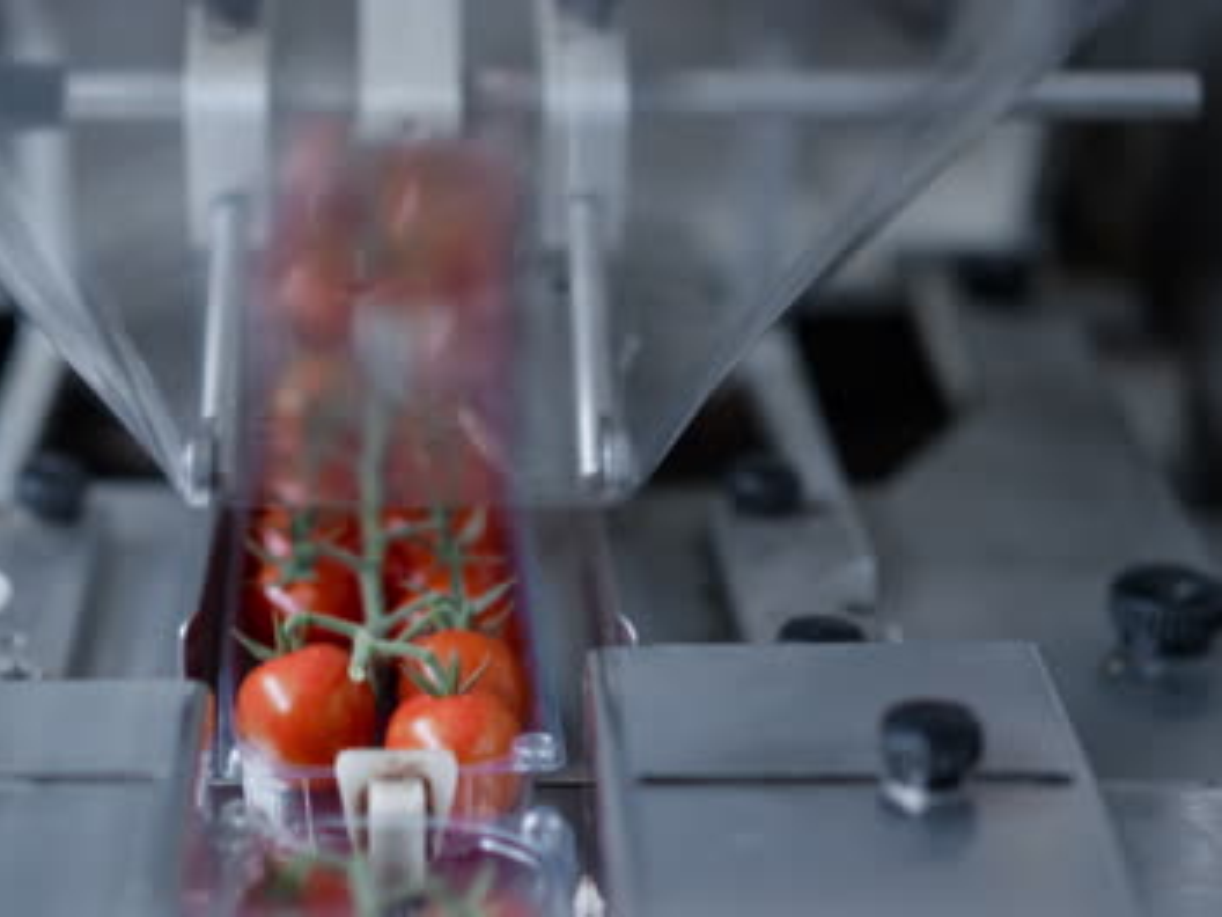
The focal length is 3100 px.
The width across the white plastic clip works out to 1.2 inches.
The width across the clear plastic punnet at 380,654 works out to 3.8 inches.
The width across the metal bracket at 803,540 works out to 2.0 inches.
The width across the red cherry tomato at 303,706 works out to 1.6 inches.
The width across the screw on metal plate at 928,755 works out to 1.3 inches.
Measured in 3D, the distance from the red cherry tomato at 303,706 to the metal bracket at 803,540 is 9.8 inches.
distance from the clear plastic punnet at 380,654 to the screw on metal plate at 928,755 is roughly 7.1 inches
